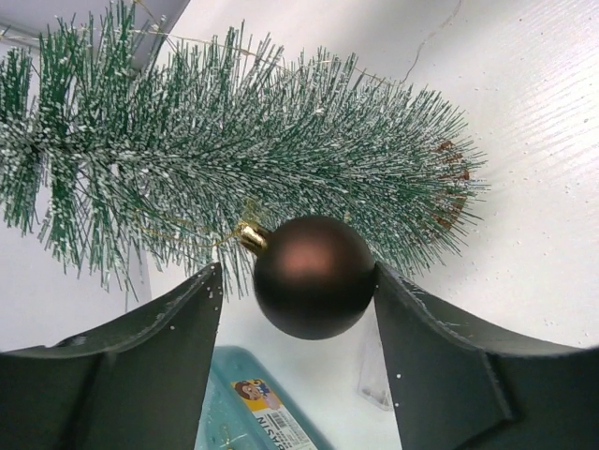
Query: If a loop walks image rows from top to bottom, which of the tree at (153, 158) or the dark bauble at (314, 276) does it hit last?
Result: the dark bauble
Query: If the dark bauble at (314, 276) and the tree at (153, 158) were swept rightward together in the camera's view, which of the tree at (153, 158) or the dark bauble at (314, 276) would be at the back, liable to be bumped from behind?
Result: the tree
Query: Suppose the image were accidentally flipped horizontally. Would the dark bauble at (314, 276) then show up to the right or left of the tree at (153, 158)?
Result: left
